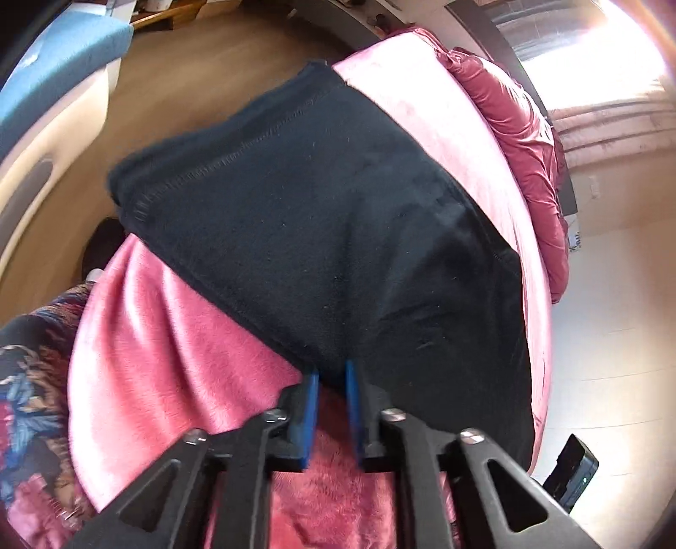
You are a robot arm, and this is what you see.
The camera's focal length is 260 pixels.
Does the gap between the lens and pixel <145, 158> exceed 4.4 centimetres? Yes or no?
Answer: yes
